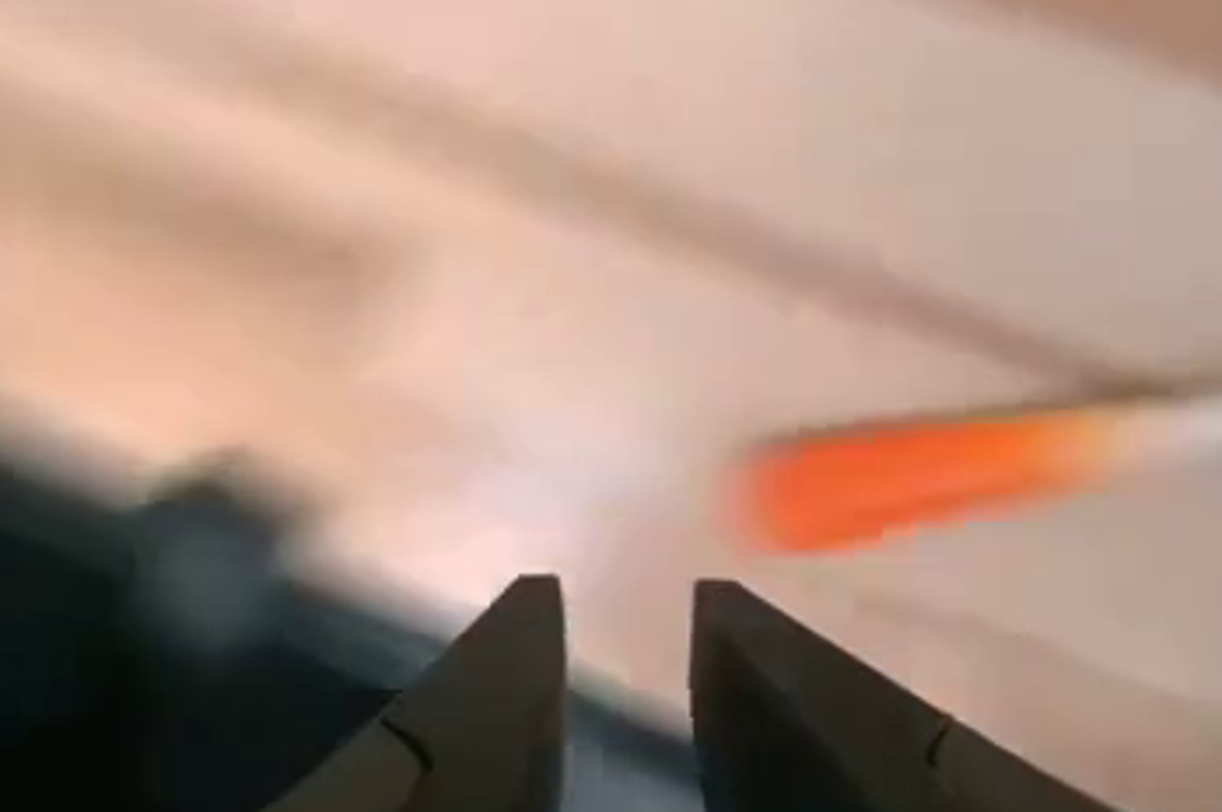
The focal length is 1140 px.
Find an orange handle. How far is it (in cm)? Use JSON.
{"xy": [842, 488], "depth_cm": 19.0}
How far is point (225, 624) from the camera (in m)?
0.262
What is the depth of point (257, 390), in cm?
21.5
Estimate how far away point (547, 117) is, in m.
0.167
